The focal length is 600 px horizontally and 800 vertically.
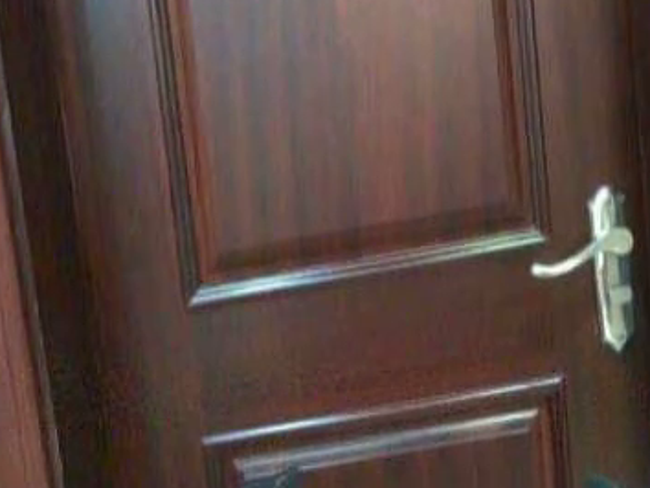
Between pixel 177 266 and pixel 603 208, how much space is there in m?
0.52

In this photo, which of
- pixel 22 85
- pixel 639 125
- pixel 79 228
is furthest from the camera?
pixel 79 228

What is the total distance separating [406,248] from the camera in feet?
2.39

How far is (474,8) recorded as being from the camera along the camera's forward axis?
71.3cm

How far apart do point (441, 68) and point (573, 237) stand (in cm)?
22.2

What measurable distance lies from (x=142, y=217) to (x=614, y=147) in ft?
1.90

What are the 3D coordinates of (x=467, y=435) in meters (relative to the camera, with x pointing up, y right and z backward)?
(-0.179, 0.177, -0.720)

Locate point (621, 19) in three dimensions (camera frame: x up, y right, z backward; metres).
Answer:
(0.201, 0.351, -0.678)

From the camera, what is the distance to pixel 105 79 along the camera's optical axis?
0.78 meters

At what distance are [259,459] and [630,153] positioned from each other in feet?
1.75

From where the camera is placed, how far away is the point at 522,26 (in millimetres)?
703

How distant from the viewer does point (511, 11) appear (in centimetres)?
70.5

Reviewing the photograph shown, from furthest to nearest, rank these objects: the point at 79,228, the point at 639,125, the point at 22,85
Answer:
the point at 79,228, the point at 22,85, the point at 639,125

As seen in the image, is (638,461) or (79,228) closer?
(638,461)

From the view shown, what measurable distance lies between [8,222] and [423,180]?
17.86 inches

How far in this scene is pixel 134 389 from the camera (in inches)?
30.76

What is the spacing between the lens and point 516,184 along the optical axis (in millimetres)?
707

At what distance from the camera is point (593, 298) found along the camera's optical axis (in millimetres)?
690

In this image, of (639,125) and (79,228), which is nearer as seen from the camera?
(639,125)

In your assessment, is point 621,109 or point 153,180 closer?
point 621,109

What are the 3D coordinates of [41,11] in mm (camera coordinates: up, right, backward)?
(203, -328, -772)

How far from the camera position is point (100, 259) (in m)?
0.79

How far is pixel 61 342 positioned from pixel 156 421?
132 millimetres
